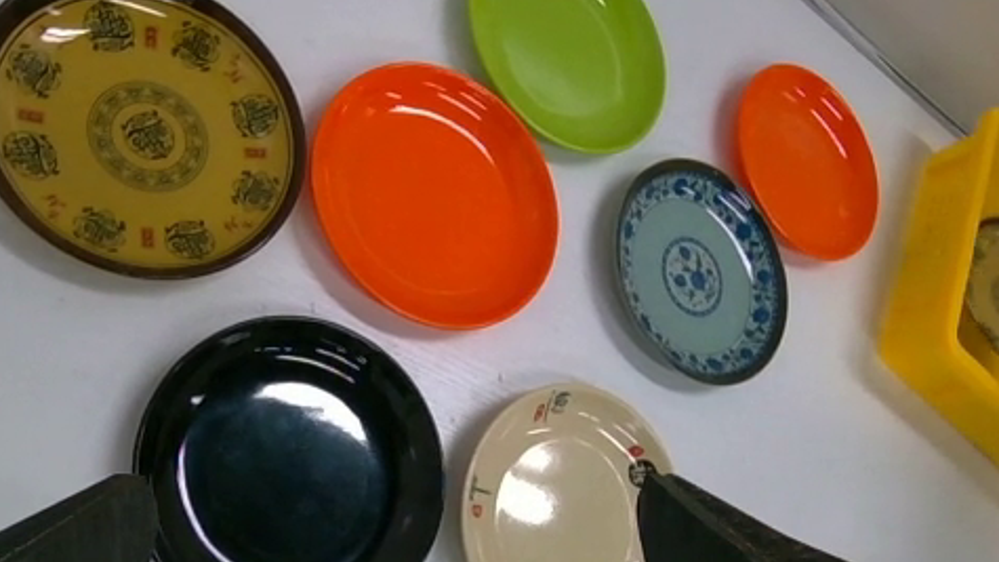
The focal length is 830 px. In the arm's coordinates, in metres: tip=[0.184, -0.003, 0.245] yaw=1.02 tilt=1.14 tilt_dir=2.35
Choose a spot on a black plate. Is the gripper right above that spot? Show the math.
Black plate: pixel (289, 451)
Where the gripper would land: (164, 536)
Offset right in the picture ~ 0.055 m
Offset up in the picture ~ 0.041 m
Picture right, in the arm's axes = (cos(yaw), sin(yaw)) = (cos(1.02), sin(1.02)) = (0.523, 0.852)
Picture up, in the arm's axes = (-sin(yaw), cos(yaw)) = (-0.852, 0.523)
Move = offset right * picture right + offset up * picture up = 0.055 * (0.523, 0.852) + 0.041 * (-0.852, 0.523) = (-0.006, 0.068) m
Goal = tip + move = (0.184, -0.003) + (-0.006, 0.068) = (0.178, 0.065) m
Distance to move = sqrt((-0.006)**2 + 0.068**2) = 0.068 m
Lined up (within 0.02 m)? 0.068 >= 0.02, so no
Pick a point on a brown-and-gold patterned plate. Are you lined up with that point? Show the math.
Brown-and-gold patterned plate: pixel (135, 121)
Where the gripper would land: (164, 536)
Offset right in the picture ~ -0.024 m
Offset up in the picture ~ 0.190 m
Picture right, in the arm's axes = (cos(yaw), sin(yaw)) = (cos(1.02), sin(1.02)) = (0.523, 0.852)
Picture up, in the arm's axes = (-sin(yaw), cos(yaw)) = (-0.852, 0.523)
Move = offset right * picture right + offset up * picture up = -0.024 * (0.523, 0.852) + 0.190 * (-0.852, 0.523) = (-0.174, 0.079) m
Goal = tip + move = (0.184, -0.003) + (-0.174, 0.079) = (0.010, 0.076) m
Distance to move = sqrt((-0.174)**2 + 0.079**2) = 0.191 m
Lined up (within 0.02 m)? 0.191 >= 0.02, so no
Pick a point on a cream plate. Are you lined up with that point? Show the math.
Cream plate: pixel (556, 472)
Where the gripper would land: (164, 536)
Offset right in the picture ~ 0.212 m
Offset up in the picture ~ 0.037 m
Picture right, in the arm's axes = (cos(yaw), sin(yaw)) = (cos(1.02), sin(1.02)) = (0.523, 0.852)
Picture up, in the arm's axes = (-sin(yaw), cos(yaw)) = (-0.852, 0.523)
Move = offset right * picture right + offset up * picture up = 0.212 * (0.523, 0.852) + 0.037 * (-0.852, 0.523) = (0.079, 0.200) m
Goal = tip + move = (0.184, -0.003) + (0.079, 0.200) = (0.263, 0.197) m
Distance to move = sqrt(0.079**2 + 0.200**2) = 0.215 m
Lined up (within 0.02 m)? 0.215 >= 0.02, so no
